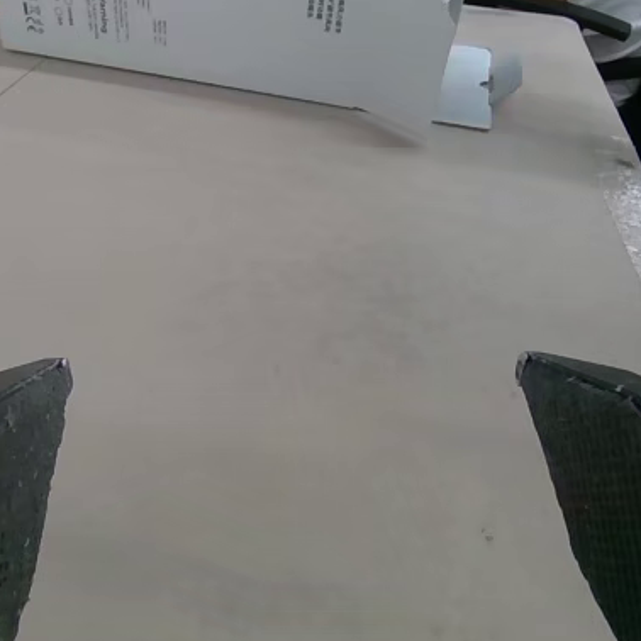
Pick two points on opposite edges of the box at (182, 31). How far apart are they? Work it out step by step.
Real size ≈ 31.4 cm
Edges: (0, 31), (453, 31)
Apparent size = 453 - 0 = 453 px
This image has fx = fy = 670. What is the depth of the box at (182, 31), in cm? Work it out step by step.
Distance from the camera = focal length · real size / apparent size = 670 · 31.4 / 453 = 46.4 cm
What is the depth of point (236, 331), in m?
0.282
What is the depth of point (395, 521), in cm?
21.4
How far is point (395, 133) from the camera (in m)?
0.432
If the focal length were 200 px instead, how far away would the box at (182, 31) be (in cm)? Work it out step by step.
Distance from the camera = focal length · real size / apparent size = 200 · 31.4 / 453 = 13.9 cm
